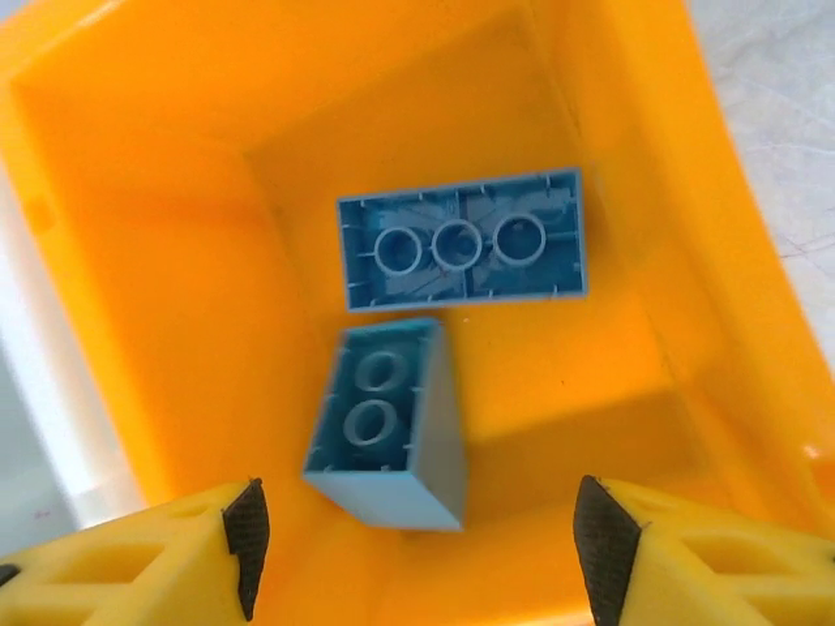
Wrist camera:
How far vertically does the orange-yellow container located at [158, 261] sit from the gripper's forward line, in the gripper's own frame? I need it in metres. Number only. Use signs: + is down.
-0.032
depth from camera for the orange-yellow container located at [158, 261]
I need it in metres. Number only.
0.117
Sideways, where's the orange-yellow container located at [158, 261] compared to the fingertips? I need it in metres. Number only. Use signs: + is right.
-0.060
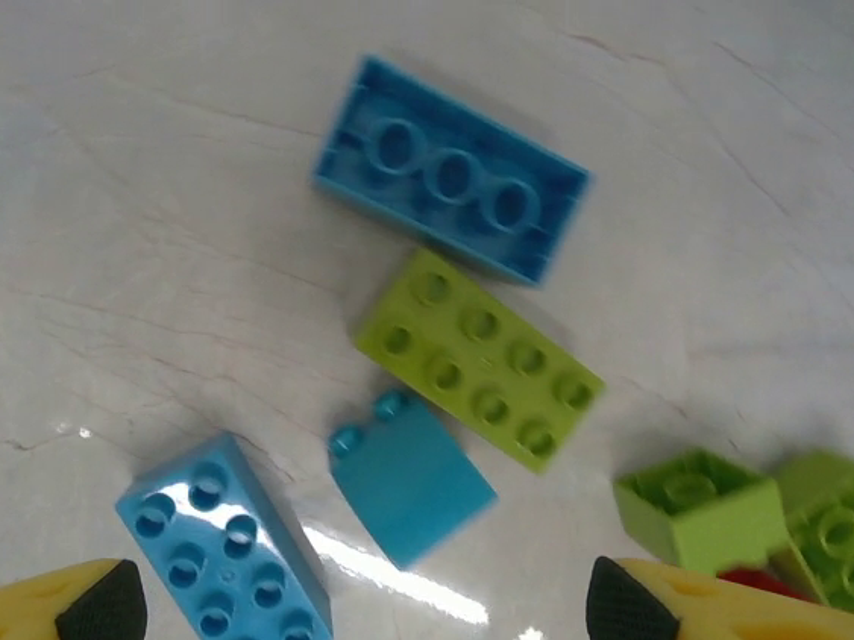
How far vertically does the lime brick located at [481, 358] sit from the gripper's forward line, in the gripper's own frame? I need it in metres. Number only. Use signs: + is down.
-0.006
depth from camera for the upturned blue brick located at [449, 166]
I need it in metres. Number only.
0.145
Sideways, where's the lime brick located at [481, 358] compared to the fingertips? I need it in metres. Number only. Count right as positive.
+0.031
